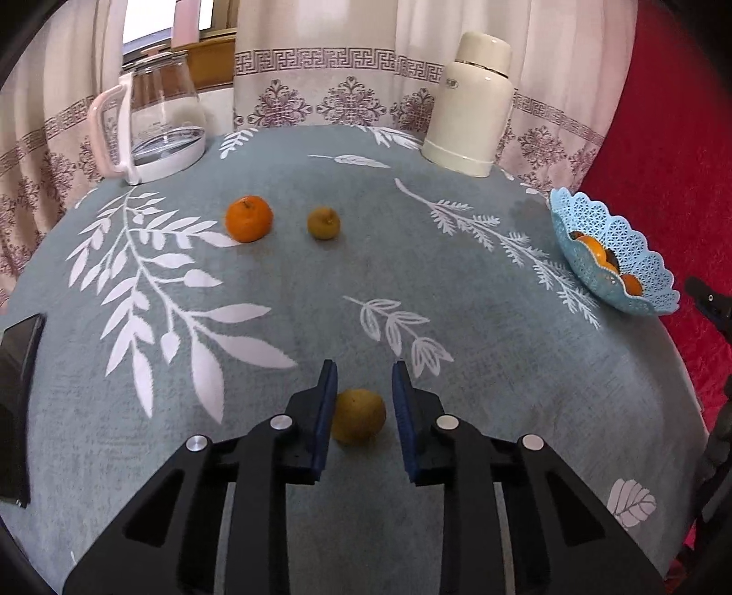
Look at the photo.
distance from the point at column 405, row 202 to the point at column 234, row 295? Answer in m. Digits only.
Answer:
0.196
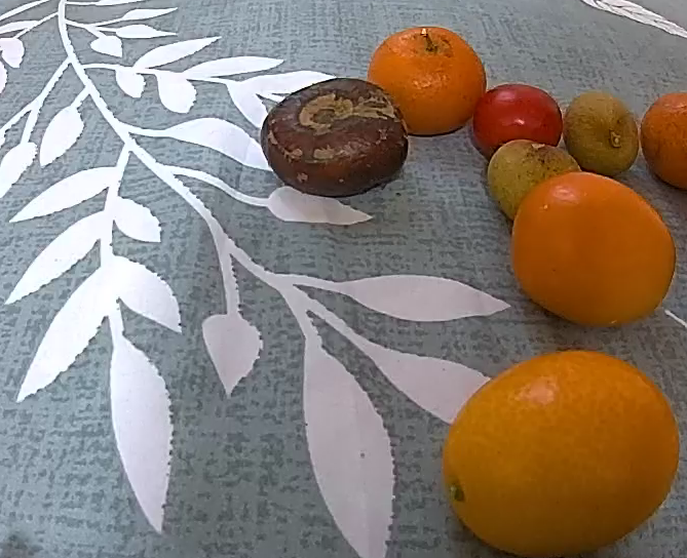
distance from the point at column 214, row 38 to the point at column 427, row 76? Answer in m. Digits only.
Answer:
0.111
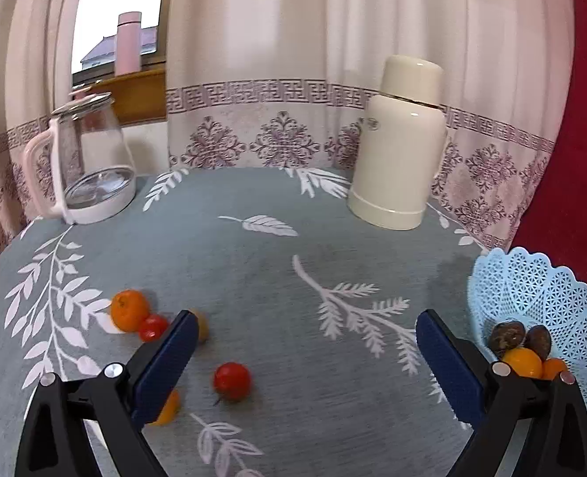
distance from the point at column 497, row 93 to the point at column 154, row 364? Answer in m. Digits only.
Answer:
0.857
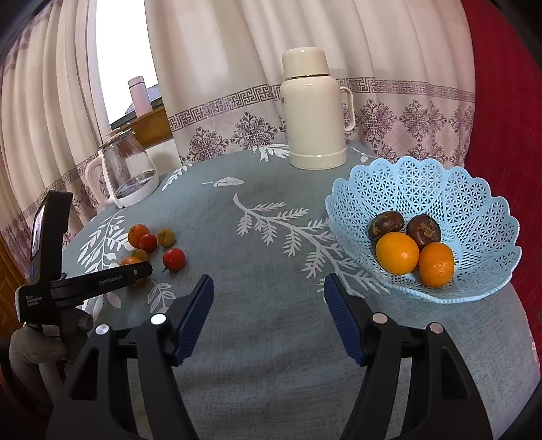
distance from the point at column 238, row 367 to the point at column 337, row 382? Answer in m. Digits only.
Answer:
0.073
